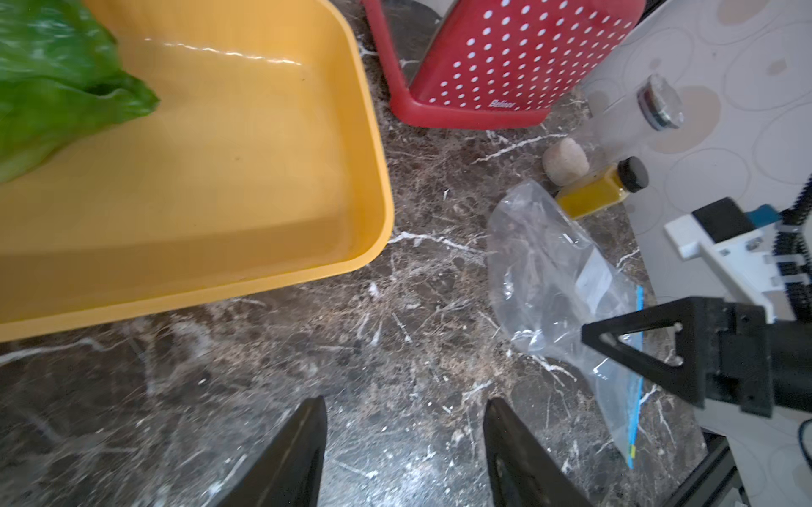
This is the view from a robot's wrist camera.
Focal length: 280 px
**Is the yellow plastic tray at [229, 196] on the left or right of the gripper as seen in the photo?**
In the photo, the yellow plastic tray is found to the left of the gripper.

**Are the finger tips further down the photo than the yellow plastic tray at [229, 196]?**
Yes.

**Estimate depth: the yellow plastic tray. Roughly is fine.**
The yellow plastic tray has a depth from the camera of 25 cm.

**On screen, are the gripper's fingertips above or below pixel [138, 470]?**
In the frame, the gripper's fingertips are above pixel [138, 470].

